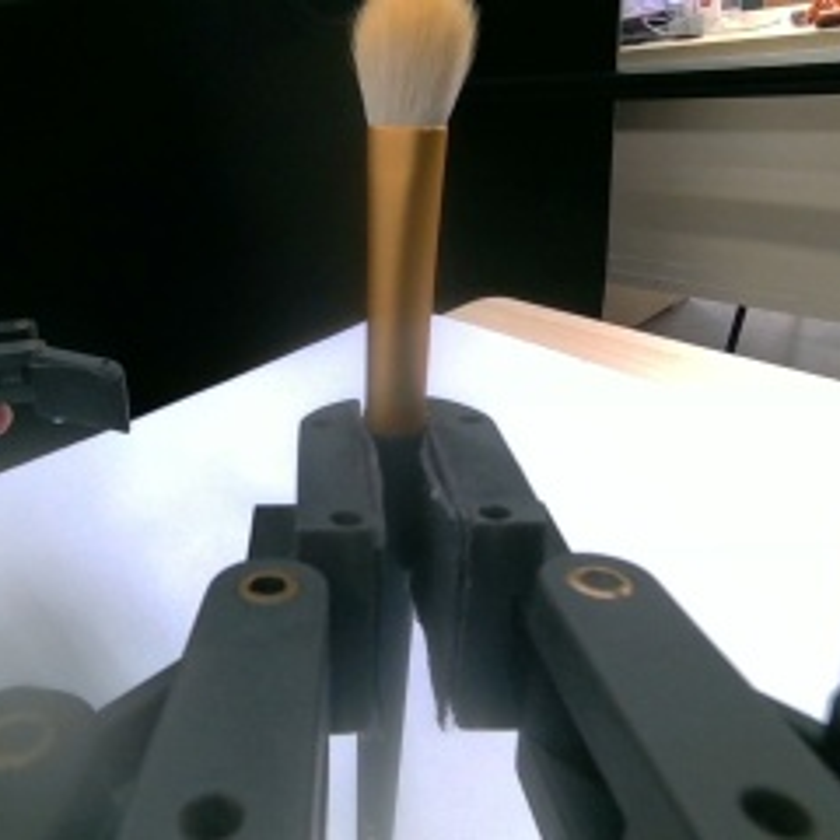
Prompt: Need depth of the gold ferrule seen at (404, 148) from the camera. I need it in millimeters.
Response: I'd estimate 86 millimeters.

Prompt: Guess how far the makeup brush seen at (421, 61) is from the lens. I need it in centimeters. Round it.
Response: Looks like 8 centimeters.

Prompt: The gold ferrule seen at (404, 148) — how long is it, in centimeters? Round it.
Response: That's around 4 centimeters.

